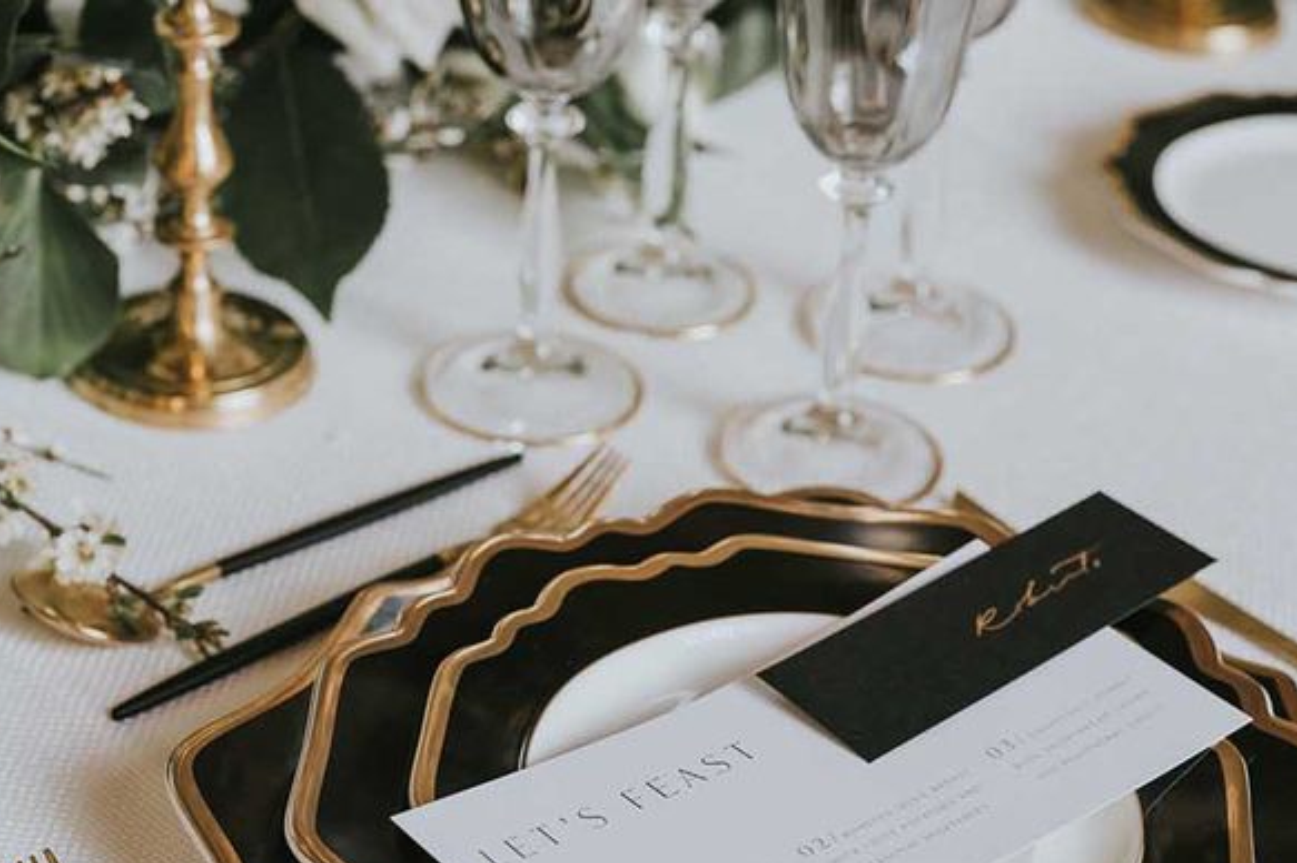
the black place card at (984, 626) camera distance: 0.91 m
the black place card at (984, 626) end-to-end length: 0.11 m
